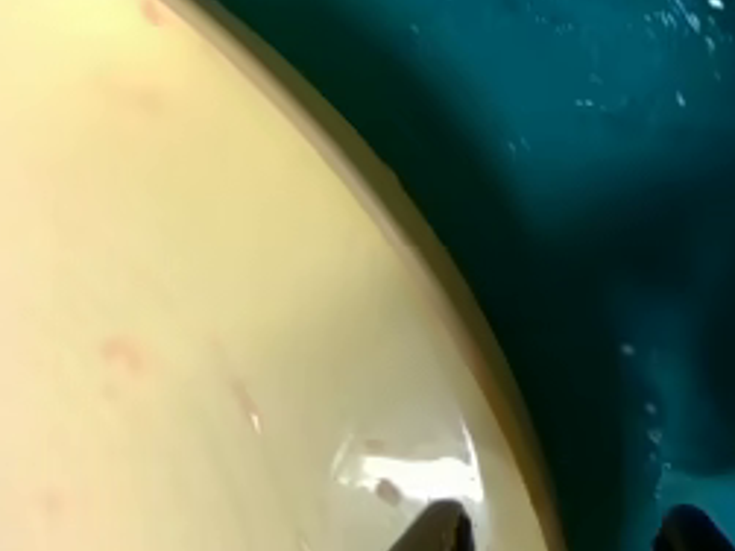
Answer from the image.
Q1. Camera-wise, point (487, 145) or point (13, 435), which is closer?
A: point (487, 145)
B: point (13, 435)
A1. A

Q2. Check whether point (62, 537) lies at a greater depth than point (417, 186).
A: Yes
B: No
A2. A

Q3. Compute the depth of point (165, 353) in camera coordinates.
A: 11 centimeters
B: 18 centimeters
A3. A

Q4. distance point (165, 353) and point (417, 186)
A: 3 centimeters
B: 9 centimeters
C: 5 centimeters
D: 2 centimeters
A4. A

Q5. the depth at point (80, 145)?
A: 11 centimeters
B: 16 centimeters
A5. A

